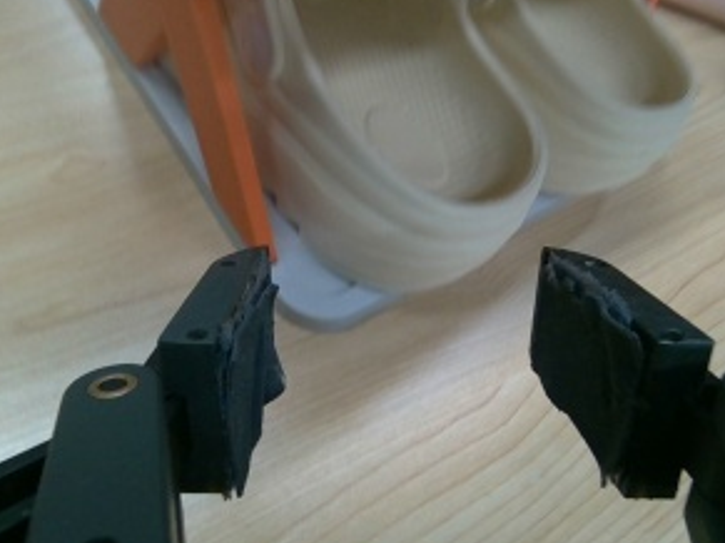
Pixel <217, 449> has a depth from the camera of 8 centimeters.
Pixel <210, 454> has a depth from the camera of 8 centimeters.
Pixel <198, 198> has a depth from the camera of 22 centimeters.
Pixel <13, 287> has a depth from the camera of 18 centimeters.
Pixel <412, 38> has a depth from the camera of 22 centimeters.
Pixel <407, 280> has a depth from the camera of 19 centimeters.
